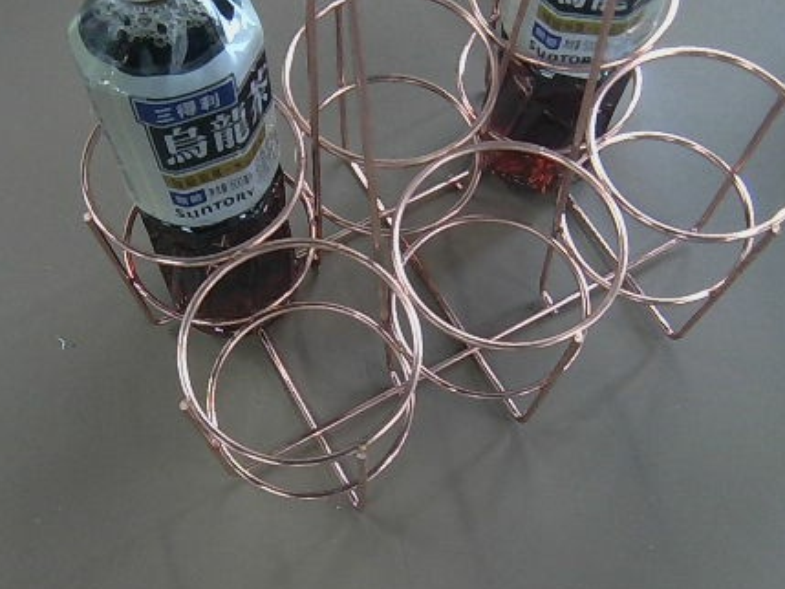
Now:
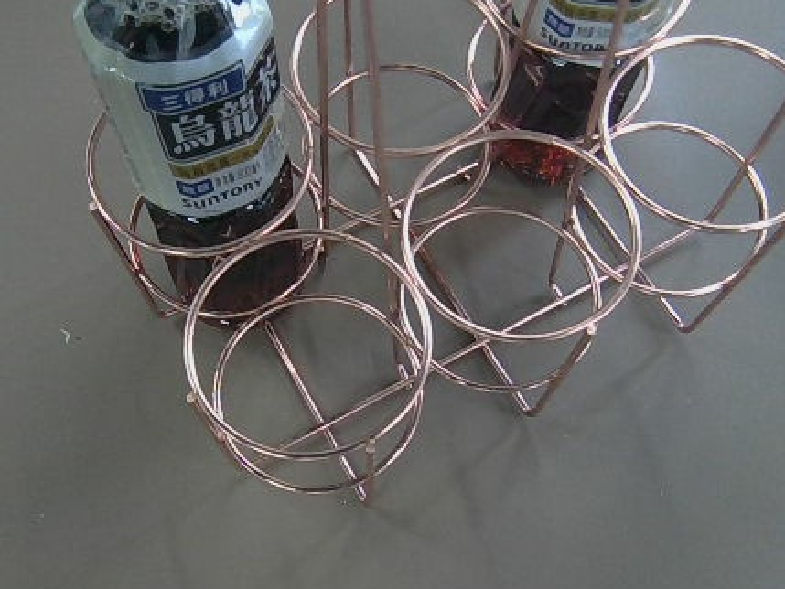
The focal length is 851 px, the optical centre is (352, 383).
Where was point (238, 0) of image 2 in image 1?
[230, 15]
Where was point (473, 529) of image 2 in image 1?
[464, 534]
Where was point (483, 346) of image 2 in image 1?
[475, 353]
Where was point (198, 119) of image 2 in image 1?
[191, 131]
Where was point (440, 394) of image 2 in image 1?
[431, 400]
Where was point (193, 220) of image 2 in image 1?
[186, 229]
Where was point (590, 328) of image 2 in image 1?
[578, 335]
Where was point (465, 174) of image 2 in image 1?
[456, 183]
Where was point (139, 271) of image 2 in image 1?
[134, 280]
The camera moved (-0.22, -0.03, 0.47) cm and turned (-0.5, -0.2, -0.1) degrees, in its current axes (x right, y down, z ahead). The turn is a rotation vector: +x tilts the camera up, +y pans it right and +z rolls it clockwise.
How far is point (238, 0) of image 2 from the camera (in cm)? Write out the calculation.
Same point in image 1: (230, 15)
Lens distortion: small
With the camera's turn undone = (230, 15) rotated by (0.5, 0.2, 0.1) degrees = (233, 6)
Disparity in y = 6 − 0 = 6 px, too small to triangulate
Depth ≈ 25.9 cm
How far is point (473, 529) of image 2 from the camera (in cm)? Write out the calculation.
Same point in image 1: (464, 534)
Lens distortion: small
With the camera's turn undone = (464, 534) rotated by (0.5, 0.2, 0.1) degrees = (467, 527)
Disparity in x = 467 − 473 = -6 px, too small to triangulate
Depth ≈ 38.8 cm
